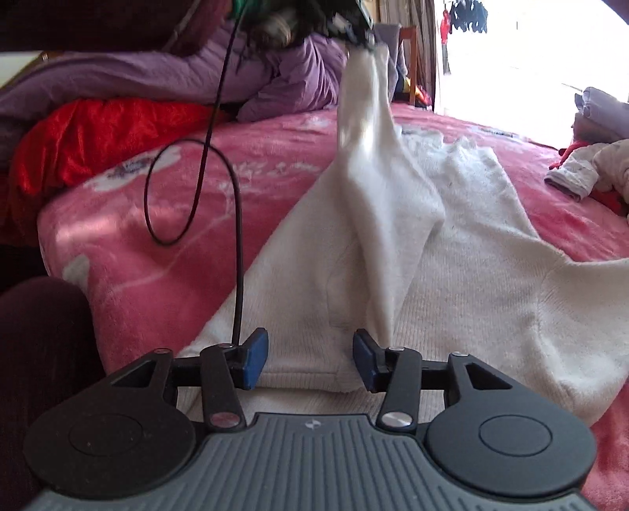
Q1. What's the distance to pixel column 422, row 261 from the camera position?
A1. approx. 0.225 meters

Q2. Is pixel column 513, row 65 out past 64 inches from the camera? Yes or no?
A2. yes

